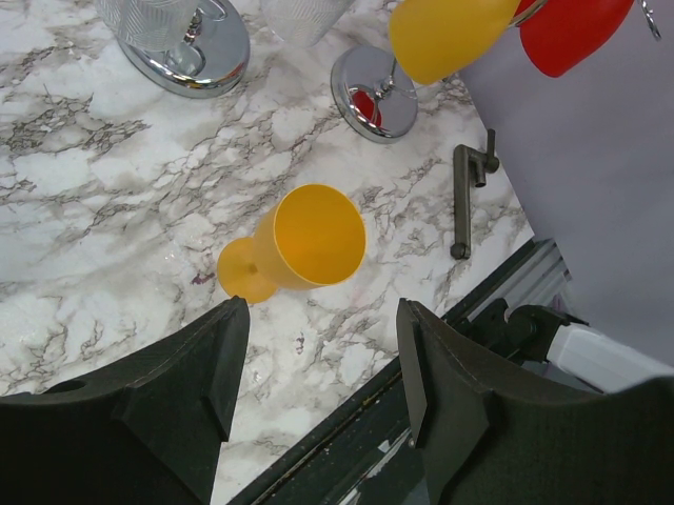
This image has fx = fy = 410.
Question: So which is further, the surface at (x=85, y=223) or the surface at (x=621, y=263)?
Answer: The surface at (x=621, y=263)

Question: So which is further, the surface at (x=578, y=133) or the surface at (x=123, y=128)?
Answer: The surface at (x=578, y=133)

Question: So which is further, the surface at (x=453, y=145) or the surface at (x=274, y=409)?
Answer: The surface at (x=453, y=145)

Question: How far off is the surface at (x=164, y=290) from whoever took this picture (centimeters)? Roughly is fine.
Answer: 41 cm

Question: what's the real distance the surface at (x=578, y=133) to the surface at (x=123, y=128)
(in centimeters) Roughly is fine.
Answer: 67 cm

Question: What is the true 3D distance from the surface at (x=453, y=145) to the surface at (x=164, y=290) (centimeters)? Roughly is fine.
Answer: 51 cm

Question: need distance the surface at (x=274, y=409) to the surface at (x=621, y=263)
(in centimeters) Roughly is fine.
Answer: 64 cm

